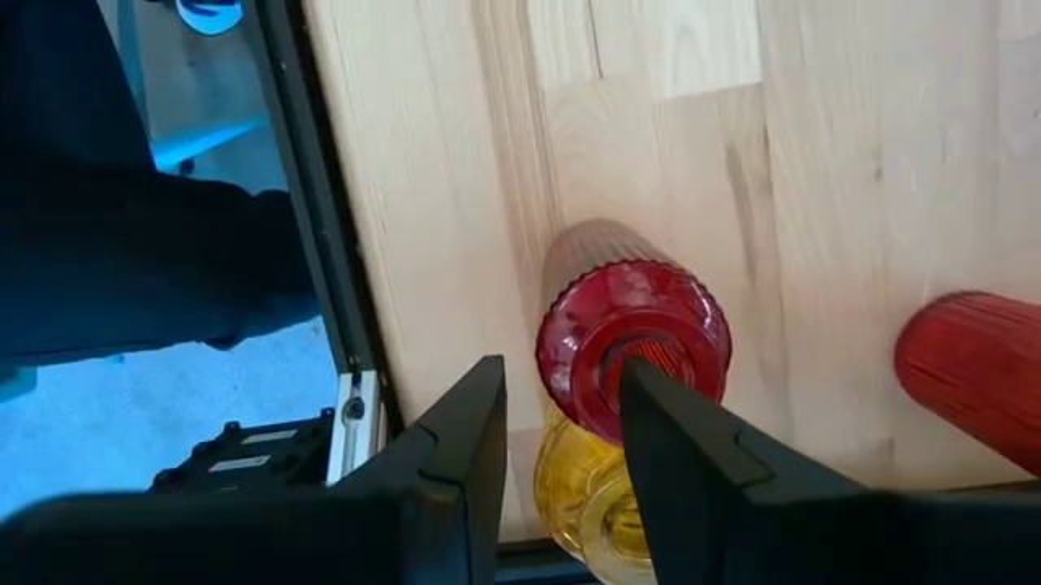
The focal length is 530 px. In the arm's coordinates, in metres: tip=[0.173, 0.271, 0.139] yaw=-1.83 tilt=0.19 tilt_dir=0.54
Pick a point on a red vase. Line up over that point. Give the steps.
Red vase: at (630, 307)
Spot straight below the gripper: (574, 358)
Error right in the image ≈ 0.012 m
Error up in the image ≈ 0.012 m
Image right, in the arm's axes = (cos(yaw), sin(yaw)) = (cos(-1.83), sin(-1.83)) = (-0.256, -0.967)
Image up, in the arm's axes = (-sin(yaw), cos(yaw)) = (0.967, -0.256)
Move = error right · image right + error up · image up = 0.012 · (-0.256, -0.967) + 0.012 · (0.967, -0.256) = (0.009, -0.015) m
Goal = tip + move = (0.173, 0.271) + (0.009, -0.015) = (0.182, 0.256) m
Length of the move = √(0.009² + (-0.015)²) = 0.017 m
Lined up to begin with (within 0.02 m)? 0.017 < 0.02, so yes
